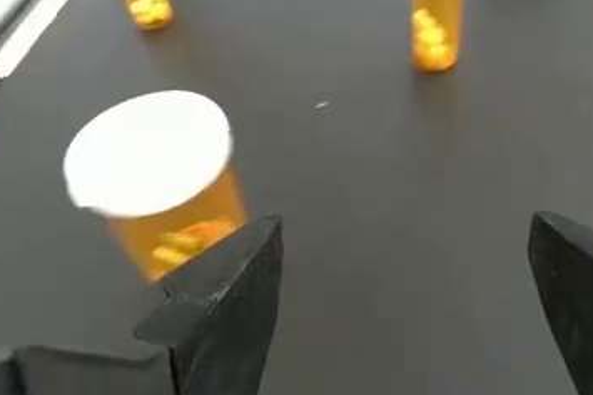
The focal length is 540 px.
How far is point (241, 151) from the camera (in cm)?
24.5
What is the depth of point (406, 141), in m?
0.24
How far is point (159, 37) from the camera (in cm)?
31.3
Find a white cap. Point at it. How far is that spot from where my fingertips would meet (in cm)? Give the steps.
Where the fingertips would meet: at (405, 231), depth ≈ 10.9 cm
White cap: at (147, 153), depth ≈ 15.8 cm
Ahead = object depth - fingertip depth = 15.8 - 10.9 = 4.9 cm
Right of the fingertips ≈ -7.1 cm
Down from the fingertips ≈ -1.5 cm
Total distance = √(ahead² + right² + down²) = √(4.9² + (-7.1)² + (-1.5)²) = 8.8 cm
